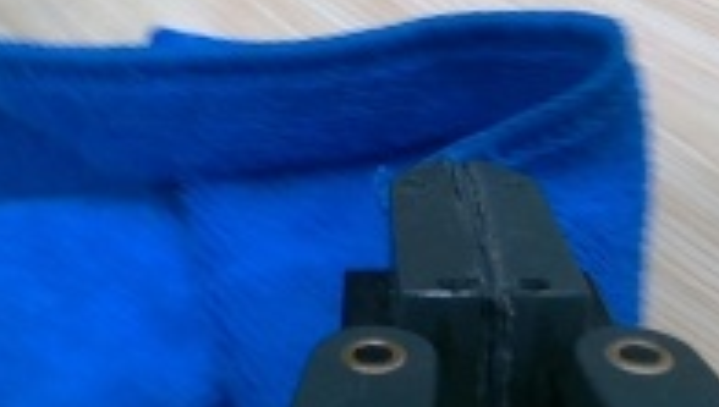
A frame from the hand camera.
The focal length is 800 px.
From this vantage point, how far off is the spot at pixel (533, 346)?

Approximately 80 millimetres.

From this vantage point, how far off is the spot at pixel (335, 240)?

Approximately 177 millimetres.

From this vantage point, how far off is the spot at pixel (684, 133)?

Approximately 204 millimetres.

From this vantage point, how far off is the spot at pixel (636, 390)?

Approximately 66 millimetres.

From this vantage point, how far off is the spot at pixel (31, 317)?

Approximately 167 millimetres.

